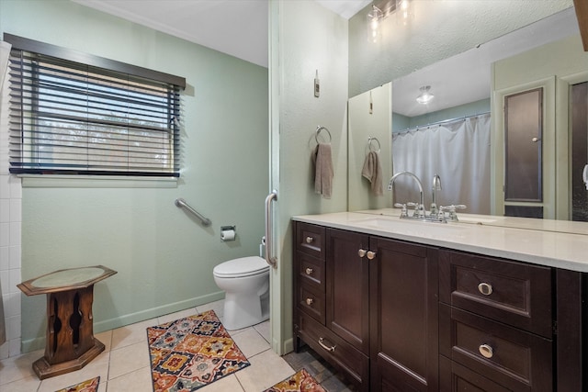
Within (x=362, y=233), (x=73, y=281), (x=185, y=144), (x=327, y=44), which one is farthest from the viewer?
(x=185, y=144)

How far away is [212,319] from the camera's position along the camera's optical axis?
202cm

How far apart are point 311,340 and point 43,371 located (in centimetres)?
155

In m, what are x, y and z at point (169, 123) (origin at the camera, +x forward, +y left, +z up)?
(2.12, 1.08, 0.63)

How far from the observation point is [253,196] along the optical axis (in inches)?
102

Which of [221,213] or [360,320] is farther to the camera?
[221,213]

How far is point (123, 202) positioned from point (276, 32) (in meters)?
1.69

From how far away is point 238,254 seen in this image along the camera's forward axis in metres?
2.51

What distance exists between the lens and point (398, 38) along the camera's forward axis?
1.63 m

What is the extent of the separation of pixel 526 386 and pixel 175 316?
2.23 m

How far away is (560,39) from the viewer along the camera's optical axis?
106 cm

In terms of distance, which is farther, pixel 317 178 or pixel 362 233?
pixel 317 178

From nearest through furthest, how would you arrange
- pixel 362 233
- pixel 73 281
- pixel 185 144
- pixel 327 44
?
pixel 362 233, pixel 73 281, pixel 327 44, pixel 185 144

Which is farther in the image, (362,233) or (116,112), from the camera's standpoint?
(116,112)

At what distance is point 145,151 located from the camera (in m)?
2.03

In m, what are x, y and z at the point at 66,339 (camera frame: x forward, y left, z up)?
(1.48, 1.37, -0.87)

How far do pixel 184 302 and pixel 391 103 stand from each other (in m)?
2.37

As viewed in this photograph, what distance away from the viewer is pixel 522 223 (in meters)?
1.14

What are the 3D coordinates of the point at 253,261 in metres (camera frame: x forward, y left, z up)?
(2.12, 0.35, -0.57)

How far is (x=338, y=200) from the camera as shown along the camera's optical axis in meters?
1.91

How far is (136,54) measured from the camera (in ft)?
6.44

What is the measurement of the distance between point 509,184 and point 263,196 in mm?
2014

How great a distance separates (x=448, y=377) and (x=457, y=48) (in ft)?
5.20
